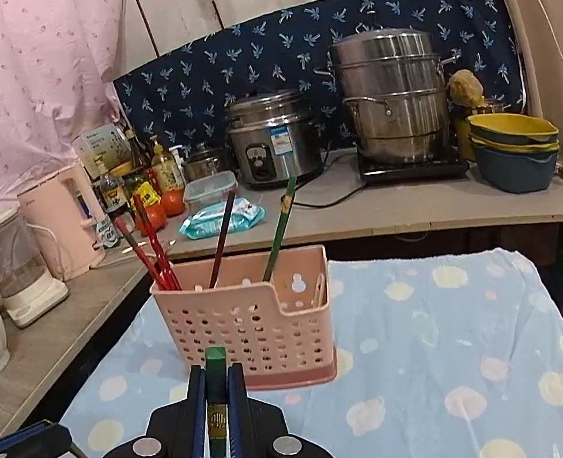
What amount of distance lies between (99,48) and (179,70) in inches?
12.74

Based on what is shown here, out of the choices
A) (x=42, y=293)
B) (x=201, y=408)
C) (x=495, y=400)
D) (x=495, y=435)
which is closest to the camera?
(x=201, y=408)

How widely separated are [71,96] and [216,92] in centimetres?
51.4

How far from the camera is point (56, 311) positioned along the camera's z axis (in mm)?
596

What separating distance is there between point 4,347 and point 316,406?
20.82 inches

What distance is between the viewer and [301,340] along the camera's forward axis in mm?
368

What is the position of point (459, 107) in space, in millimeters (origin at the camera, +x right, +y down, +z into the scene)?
(512, -358, 886)

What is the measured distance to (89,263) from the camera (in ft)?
2.473

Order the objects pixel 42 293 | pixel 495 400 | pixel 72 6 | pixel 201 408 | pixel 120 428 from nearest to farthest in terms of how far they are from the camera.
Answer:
pixel 201 408 → pixel 495 400 → pixel 120 428 → pixel 42 293 → pixel 72 6

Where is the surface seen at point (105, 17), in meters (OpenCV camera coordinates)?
(-0.613, -0.852, 1.084)

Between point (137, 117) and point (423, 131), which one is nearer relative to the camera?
point (423, 131)

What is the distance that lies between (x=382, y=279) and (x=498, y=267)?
0.681 feet

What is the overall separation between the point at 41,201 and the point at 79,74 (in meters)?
0.630

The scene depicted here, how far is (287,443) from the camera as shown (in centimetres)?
7.1

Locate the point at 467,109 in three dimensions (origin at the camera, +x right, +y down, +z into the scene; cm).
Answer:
(52.8, -34.9, 86.7)

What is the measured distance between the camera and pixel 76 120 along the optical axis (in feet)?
3.536

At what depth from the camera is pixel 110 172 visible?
1.156m

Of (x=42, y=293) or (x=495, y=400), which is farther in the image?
(x=42, y=293)

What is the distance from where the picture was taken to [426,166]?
2.671 ft

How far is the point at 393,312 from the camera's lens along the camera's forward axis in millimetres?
472

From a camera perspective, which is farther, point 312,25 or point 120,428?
point 312,25

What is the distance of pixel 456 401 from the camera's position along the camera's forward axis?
12.48 inches

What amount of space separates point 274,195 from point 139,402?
66.7 centimetres
